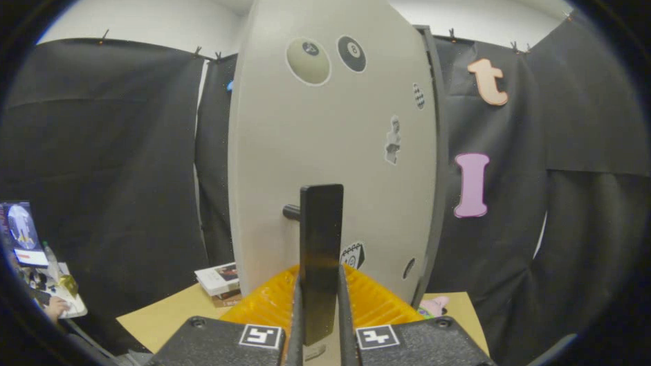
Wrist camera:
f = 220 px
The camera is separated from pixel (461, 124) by 31.7in.
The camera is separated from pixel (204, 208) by 43.2in.
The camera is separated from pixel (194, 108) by 41.2in.
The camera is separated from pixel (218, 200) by 42.4in.
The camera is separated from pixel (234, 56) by 41.6in.
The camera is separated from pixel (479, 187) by 31.5in.
